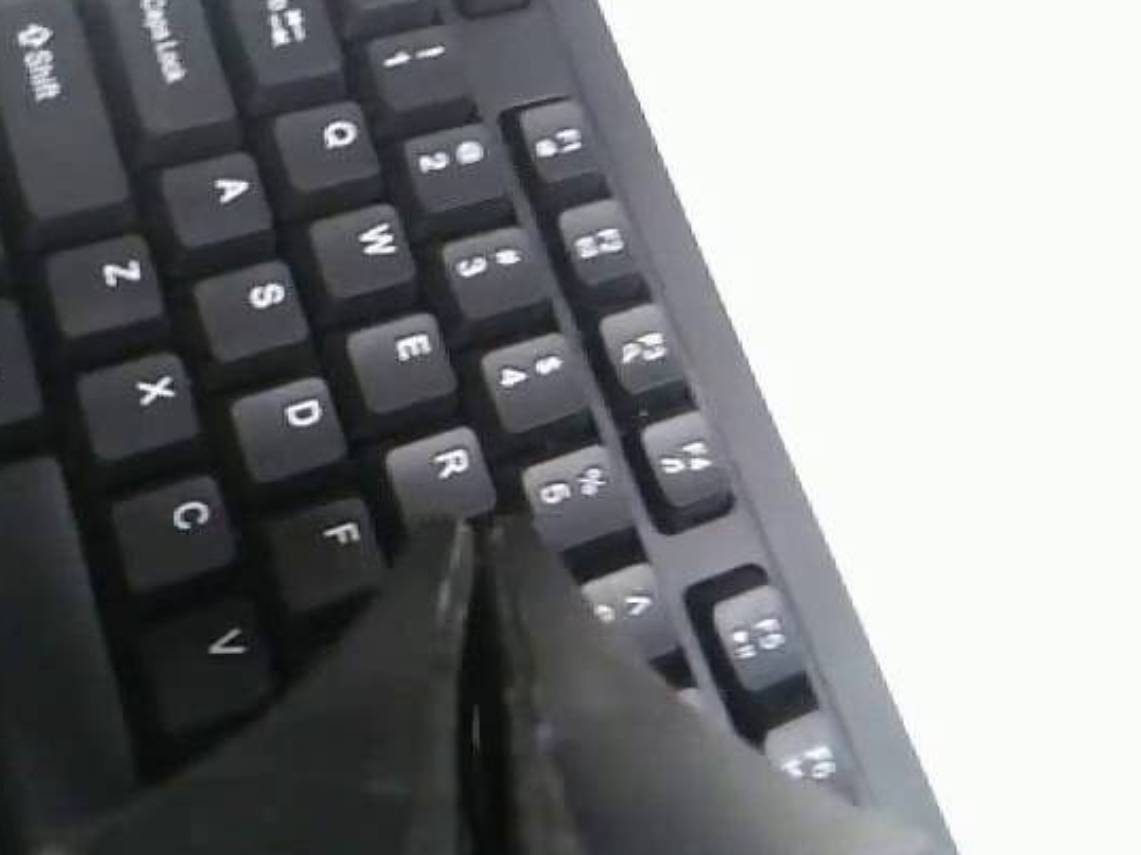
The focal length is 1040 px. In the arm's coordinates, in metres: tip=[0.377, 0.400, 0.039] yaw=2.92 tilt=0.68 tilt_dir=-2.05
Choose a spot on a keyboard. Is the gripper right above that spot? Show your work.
Keyboard: at (206, 295)
Spot straight below the gripper: (427, 652)
Offset right in the picture ≈ -0.034 m
Offset up in the picture ≈ 0.051 m
Picture right, in the arm's axes = (cos(yaw), sin(yaw)) = (cos(2.92), sin(2.92)) = (-0.976, 0.220)
Picture up, in the arm's axes = (-sin(yaw), cos(yaw)) = (-0.220, -0.976)
Move = offset right * picture right + offset up * picture up = -0.034 * (-0.976, 0.220) + 0.051 * (-0.220, -0.976) = (0.022, -0.057) m
New position = tip + move = (0.377, 0.400) + (0.022, -0.057) = (0.399, 0.343) m
Distance to move = sqrt(0.022^2 + (-0.057)^2) = 0.061 m
Lined up (within 0.02 m)? 0.061 >= 0.02, so no
